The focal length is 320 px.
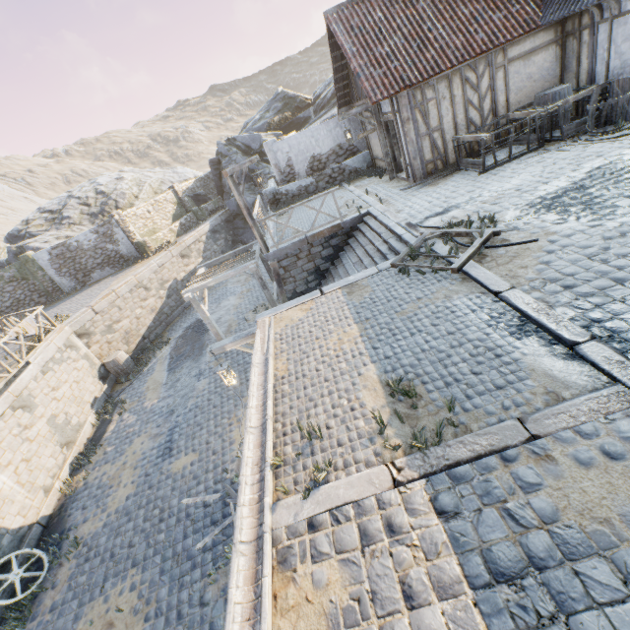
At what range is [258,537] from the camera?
3.27 m

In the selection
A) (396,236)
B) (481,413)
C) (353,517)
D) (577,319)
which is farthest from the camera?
(396,236)

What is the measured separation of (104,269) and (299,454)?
22.8 metres

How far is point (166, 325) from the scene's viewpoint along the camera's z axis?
18.6 metres

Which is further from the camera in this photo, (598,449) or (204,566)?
(204,566)

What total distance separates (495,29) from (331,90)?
20887 mm

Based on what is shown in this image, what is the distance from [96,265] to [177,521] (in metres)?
19.3

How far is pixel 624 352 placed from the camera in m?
3.43

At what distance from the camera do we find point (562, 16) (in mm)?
8719

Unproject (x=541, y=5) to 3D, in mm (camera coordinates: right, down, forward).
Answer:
(6865, -9367, 9531)

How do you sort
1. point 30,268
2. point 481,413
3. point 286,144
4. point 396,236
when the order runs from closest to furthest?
point 481,413 → point 396,236 → point 286,144 → point 30,268

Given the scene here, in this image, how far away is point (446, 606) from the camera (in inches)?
92.9

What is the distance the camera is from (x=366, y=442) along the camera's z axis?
3.76 metres

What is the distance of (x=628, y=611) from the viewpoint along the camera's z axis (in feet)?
6.66

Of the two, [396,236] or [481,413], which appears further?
[396,236]

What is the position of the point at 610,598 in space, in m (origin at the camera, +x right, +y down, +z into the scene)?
(1.97, 1.89, 2.10)

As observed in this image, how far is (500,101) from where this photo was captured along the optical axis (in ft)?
34.1

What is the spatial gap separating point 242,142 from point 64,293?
1698cm

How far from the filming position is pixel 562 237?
18.1 ft

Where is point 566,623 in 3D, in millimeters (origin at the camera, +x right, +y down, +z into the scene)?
(1664, 2042, 2084)

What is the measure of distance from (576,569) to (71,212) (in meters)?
34.4

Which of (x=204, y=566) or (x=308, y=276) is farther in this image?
(x=308, y=276)

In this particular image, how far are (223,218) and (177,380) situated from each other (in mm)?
15284
